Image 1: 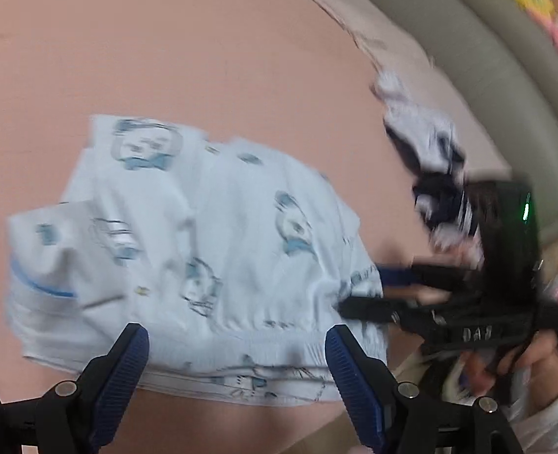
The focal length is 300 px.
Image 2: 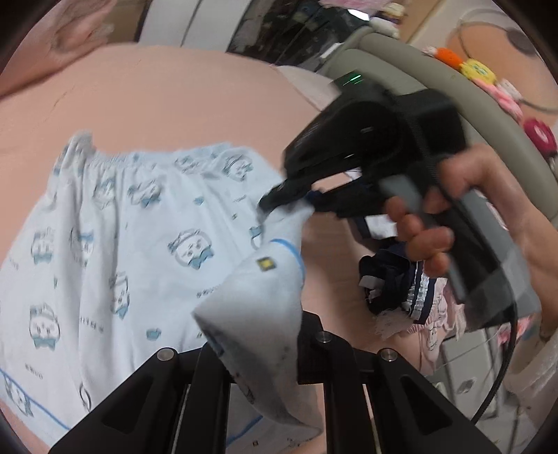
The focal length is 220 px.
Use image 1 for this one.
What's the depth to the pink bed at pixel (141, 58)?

That's 24.9 cm.

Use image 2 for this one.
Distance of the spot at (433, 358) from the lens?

Its depth is about 22.5 cm.

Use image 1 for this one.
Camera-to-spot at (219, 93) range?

Depth: 29.0 cm.

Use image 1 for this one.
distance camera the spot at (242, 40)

36.4 cm, roughly.

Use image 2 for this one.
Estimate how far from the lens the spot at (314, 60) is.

I'd say 145.5 cm.

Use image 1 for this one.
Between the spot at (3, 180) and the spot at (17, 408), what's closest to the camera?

Closer: the spot at (17, 408)

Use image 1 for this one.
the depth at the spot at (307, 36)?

Its depth is about 50.3 cm.

